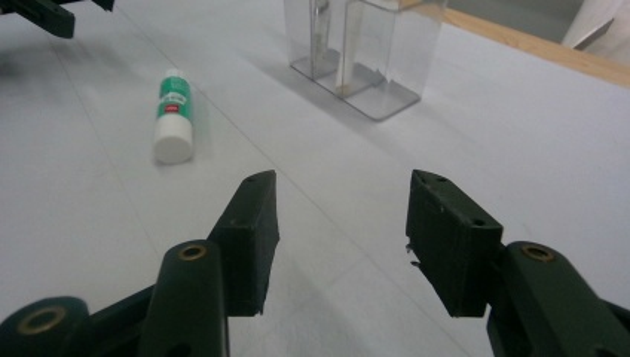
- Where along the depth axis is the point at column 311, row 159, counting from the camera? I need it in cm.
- Maybe 23.2 centimeters.
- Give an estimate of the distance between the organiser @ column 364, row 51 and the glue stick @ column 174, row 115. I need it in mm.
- Looks like 144 millimeters.
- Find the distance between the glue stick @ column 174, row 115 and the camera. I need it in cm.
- 23.0 centimeters, roughly.
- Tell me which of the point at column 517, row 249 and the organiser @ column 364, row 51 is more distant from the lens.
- That would be the organiser @ column 364, row 51.
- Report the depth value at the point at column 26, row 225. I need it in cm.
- That's 19.7 centimeters.
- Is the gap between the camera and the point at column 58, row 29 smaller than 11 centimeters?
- No
